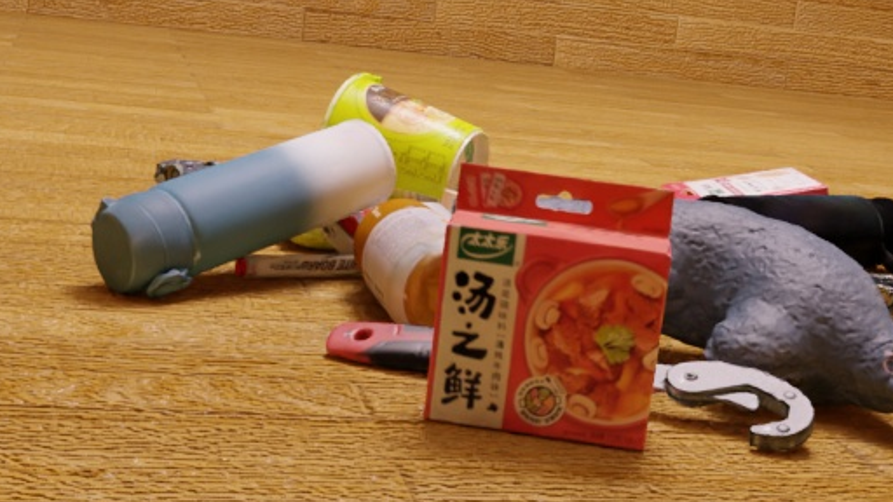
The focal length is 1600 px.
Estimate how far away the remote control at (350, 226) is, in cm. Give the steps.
Edge pixels: (315, 249), (439, 203)
Actual span across the line of sight ≈ 9.6 cm
Span in the image = √((439 − 315)² + (249 − 203)²) = 132 px
Distance from the camera = focal length × actual span ÷ span in the image = 1600 × 9.6 ÷ 132 = 116.4 cm
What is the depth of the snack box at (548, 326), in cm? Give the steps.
Edge pixels: (570, 177), (535, 436)
Actual span across the line of sight ≈ 13.1 cm
Span in the image = √((570 − 535)² + (436 − 177)²) = 261 px
Distance from the camera = focal length × actual span ÷ span in the image = 1600 × 13.1 ÷ 261 = 80.3 cm
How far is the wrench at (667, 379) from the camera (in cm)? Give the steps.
Edge pixels: (342, 324), (812, 425)
Actual span across the line of sight ≈ 26.1 cm
Span in the image = √((812 − 342)² + (425 − 324)²) = 481 px
Distance from the camera = focal length × actual span ÷ span in the image = 1600 × 26.1 ÷ 481 = 86.8 cm
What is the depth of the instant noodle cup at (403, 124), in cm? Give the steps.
Edge pixels: (336, 89), (485, 162)
Actual span across the line of sight ≈ 14.4 cm
Span in the image = √((485 − 336)² + (162 − 89)²) = 166 px
Distance from the camera = focal length × actual span ÷ span in the image = 1600 × 14.4 ÷ 166 = 138.8 cm
